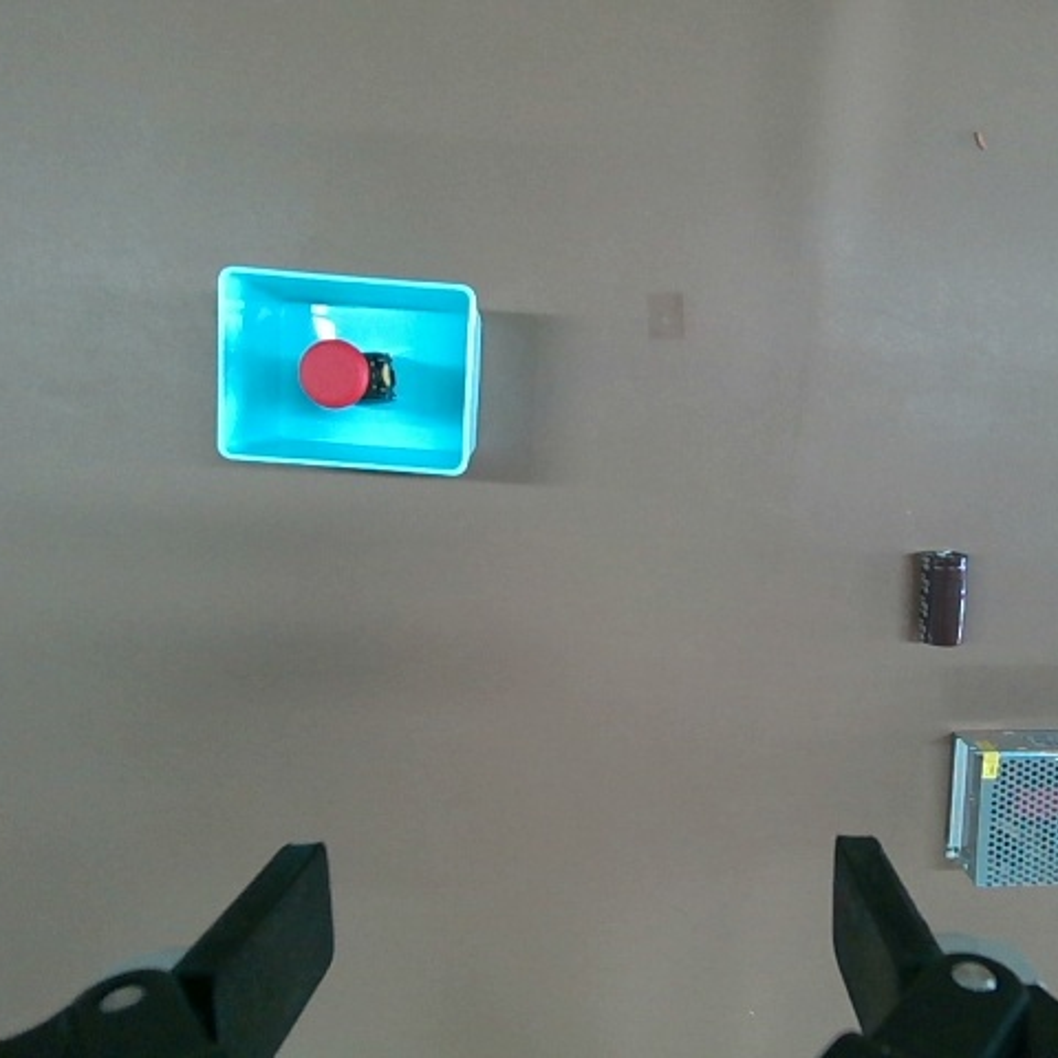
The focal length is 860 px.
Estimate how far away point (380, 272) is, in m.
0.546
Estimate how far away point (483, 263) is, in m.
0.548
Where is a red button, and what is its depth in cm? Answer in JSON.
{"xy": [333, 364], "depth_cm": 47.6}
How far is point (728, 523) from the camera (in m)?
0.577
